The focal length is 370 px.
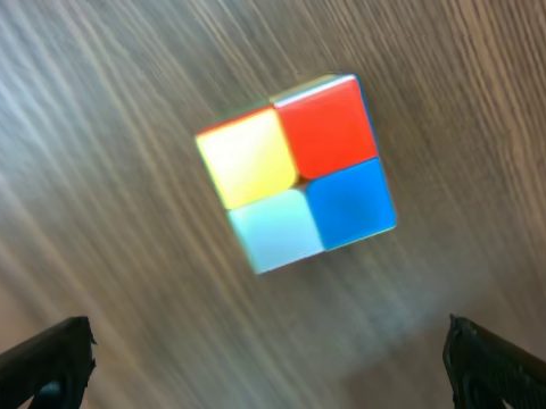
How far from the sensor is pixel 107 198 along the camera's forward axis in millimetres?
165

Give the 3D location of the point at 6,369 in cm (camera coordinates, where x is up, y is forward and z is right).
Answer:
(-3.0, 6.6, -4.8)

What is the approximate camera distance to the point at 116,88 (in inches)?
5.94

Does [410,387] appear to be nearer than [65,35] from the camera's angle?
No

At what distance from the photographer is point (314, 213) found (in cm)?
11.8

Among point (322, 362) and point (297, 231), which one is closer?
point (297, 231)

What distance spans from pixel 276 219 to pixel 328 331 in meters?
0.10

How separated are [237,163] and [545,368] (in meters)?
0.09

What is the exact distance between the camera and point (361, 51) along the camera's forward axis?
0.15 metres

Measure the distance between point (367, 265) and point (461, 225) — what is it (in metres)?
0.05

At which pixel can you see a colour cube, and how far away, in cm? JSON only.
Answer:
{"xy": [297, 170], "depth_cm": 11.3}

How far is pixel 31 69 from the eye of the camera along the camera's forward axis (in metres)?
0.15

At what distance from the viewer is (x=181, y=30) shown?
0.476 feet

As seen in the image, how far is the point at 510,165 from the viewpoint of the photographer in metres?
0.17

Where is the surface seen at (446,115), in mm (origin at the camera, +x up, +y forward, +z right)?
(39, 160, 75)

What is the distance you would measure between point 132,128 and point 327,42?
0.09 meters

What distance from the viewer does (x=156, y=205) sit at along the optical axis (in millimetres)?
167

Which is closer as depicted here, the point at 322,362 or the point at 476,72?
the point at 476,72
